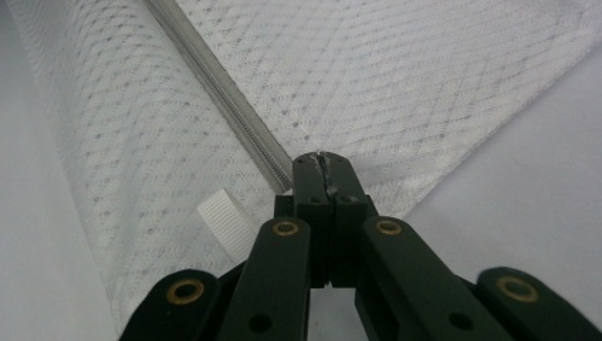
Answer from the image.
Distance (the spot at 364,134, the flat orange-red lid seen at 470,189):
No flat orange-red lid in view.
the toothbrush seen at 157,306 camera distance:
Not in view.
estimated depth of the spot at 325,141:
12.2 cm.
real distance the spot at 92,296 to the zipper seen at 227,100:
9.4 cm.
